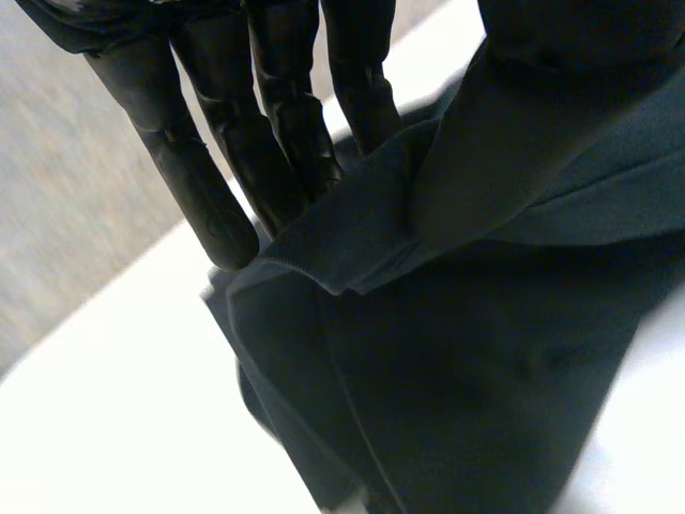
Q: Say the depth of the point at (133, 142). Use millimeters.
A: ~582 millimeters
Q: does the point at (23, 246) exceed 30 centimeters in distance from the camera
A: yep
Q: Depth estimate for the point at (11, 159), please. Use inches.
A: ~20.5 inches
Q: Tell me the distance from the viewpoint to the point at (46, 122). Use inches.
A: ~20.8 inches
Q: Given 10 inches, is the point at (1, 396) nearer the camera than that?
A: nope
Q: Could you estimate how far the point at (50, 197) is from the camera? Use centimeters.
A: ~55.2 centimeters
